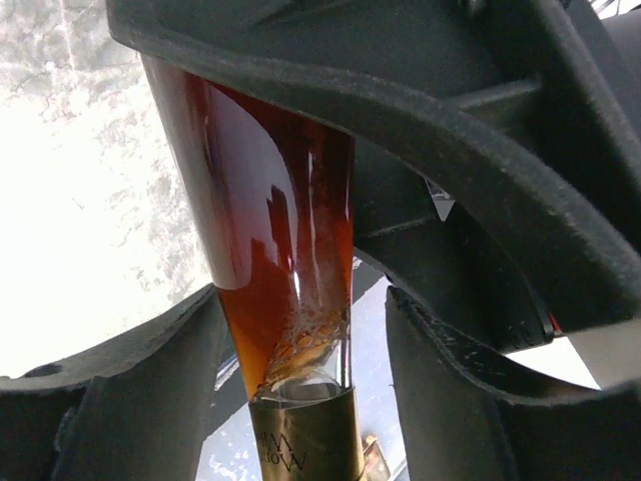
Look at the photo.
Tell me which of the point at (74, 137) and the point at (180, 103) sits nearer to the lens. The point at (180, 103)
I need the actual distance from the point at (180, 103) to the point at (57, 357), not the on-screen one. Round it. Don't use digits. Twenty-two centimetres
When you look at this picture and think about how far things are from the camera, which would you say is nearer, the point at (285, 167) or the point at (14, 89)? The point at (285, 167)
Determine whether the point at (62, 43) or the point at (57, 357) is closer to the camera. The point at (62, 43)
